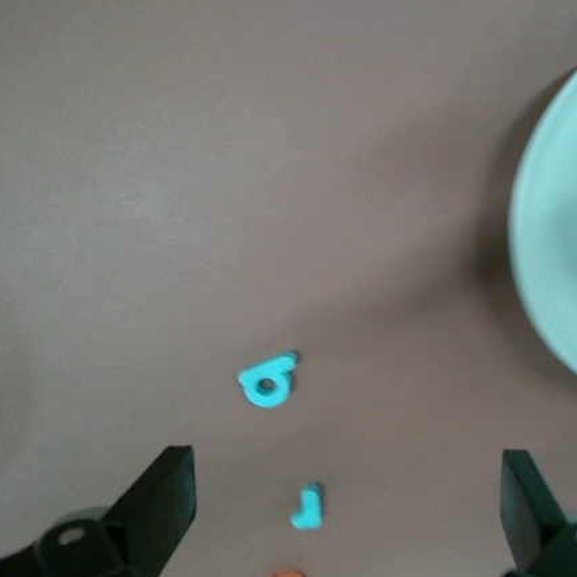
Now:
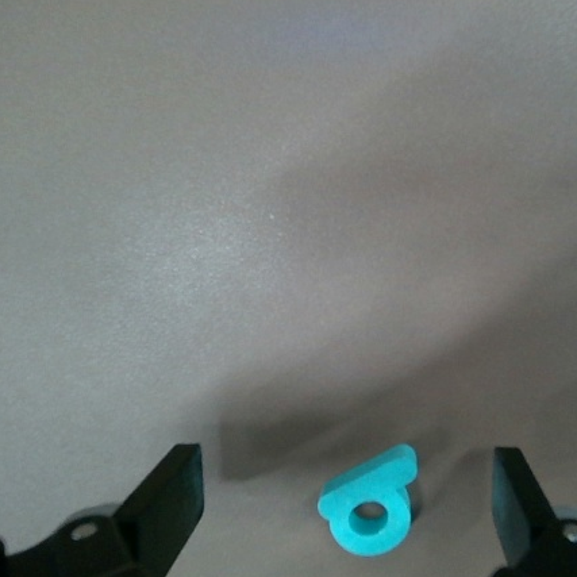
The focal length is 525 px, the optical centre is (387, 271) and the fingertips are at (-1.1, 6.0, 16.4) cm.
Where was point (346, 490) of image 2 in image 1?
[254, 372]
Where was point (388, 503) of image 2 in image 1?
[277, 379]
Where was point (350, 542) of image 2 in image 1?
[255, 398]
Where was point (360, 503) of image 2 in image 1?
[261, 379]
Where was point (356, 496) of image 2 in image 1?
[259, 375]
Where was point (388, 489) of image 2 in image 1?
[277, 373]
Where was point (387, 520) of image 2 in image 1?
[276, 389]
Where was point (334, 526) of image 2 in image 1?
[246, 389]
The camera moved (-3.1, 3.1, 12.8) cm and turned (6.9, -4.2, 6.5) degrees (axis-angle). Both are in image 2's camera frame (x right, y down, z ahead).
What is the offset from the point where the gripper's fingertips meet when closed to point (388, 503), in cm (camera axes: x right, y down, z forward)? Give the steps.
In image 1: (277, 379)
Lens distortion: small
Without the rotation = (277, 379) rotated by (-6.9, 4.2, -6.5) degrees = (330, 455)
Shift in x = 330 - 388 = -58 px
Pixels from centre = 330 - 387 = -57 px
Depth = (focal length * move right - pixels from centre * move ahead) / shift = (525 * (-3.1) - (-57) * 12.8) / (-58) = (-1627.5 - (-729.6)) / (-58) = -897.9 / (-58) = 15.5 cm
Right of the camera = (x - centre x) * depth / focal length = (388 - 387) * 15.5 / 525 = 0.0 cm
Down from the camera = (y - centre y) * depth / focal length = (503 - 271) * 15.5 / 525 = 6.8 cm
From the fingertips = (right, down, depth) - fingertips = (0.0, 6.8, 15.5) - (-1.1, 6.0, 16.4) = (1.1, 0.8, -0.9) cm
Between the fingers? yes
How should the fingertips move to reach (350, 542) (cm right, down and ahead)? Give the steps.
In image 1: (255, 398)
Lens distortion: small
Without the rotation = (255, 398) rotated by (-6.9, 4.2, -6.5) degrees = (310, 477)
Shift in y = 477 - 542 = -65 px
Pixels from centre = 477 - 271 = 206 px
Depth = (focal length * move down - pixels from centre * move ahead) / shift = (525 * 3.1 - 206 * 12.8) / (-65) = (1627.5 - 2636.8) / (-65) = -1009.3 / (-65) = 15.5 cm
Right of the camera = (x - centre x) * depth / focal length = (350 - 387) * 15.5 / 525 = -1.1 cm
Down from the camera = (y - centre y) * depth / focal length = (542 - 271) * 15.5 / 525 = 8.0 cm
From the fingertips = (right, down, depth) - fingertips = (-1.1, 8.0, 15.5) - (-1.1, 6.0, 16.4) = (0.0, 2.0, -0.9) cm
Between the fingers? no
